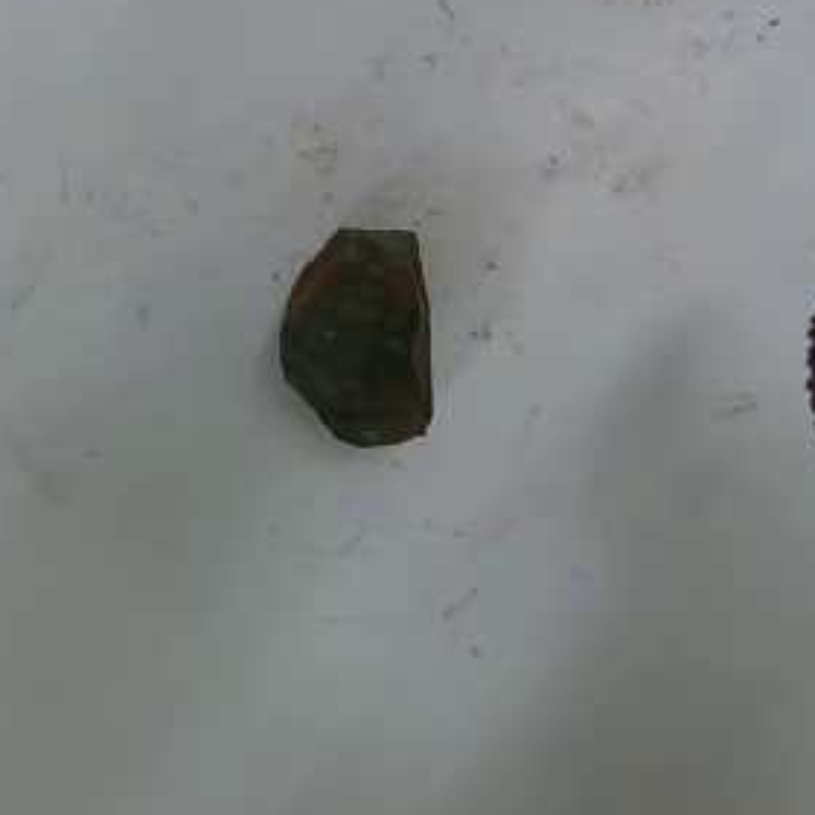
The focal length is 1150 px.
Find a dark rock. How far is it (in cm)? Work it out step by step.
Location: (356, 315)
Edge pixels: (350, 230), (359, 443)
Size in the image = sqrt((359 - 350)**2 + (443 - 230)**2) = 213 px
Physical size ~ 2.7 cm
Distance = focal length * physical size / size in the image = 1150 * 2.7 / 213 = 14.6 cm
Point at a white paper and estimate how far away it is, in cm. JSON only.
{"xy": [144, 679], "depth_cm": 17.3}
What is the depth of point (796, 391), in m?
0.16
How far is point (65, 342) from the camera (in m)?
0.16
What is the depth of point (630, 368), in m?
0.16
